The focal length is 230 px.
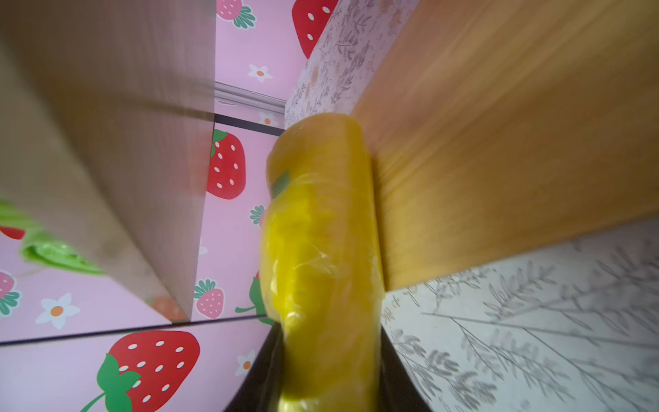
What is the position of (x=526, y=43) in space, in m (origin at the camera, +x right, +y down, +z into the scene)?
(0.109, -0.080, 0.125)

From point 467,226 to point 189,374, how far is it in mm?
689

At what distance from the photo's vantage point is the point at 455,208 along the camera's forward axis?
156 millimetres

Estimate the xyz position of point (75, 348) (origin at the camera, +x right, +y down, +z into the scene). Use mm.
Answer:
(-517, 285, 479)

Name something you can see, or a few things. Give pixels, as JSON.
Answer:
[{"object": "yellow roll", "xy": [320, 249]}]

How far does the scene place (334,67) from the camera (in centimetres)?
37.6

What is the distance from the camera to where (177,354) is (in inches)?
21.56

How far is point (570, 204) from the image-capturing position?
0.345 ft

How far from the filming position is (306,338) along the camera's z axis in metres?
0.069

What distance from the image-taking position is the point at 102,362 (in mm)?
493

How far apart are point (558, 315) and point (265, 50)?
2.039ft

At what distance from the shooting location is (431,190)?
0.174 m

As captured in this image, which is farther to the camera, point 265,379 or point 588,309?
point 588,309

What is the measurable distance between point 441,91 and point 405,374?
17.4cm

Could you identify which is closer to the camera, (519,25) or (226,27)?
(519,25)

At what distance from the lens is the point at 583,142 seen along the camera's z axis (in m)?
0.101

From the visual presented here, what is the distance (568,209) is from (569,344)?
0.059m

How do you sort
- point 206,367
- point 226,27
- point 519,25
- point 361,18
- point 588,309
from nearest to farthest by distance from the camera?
1. point 588,309
2. point 519,25
3. point 361,18
4. point 226,27
5. point 206,367
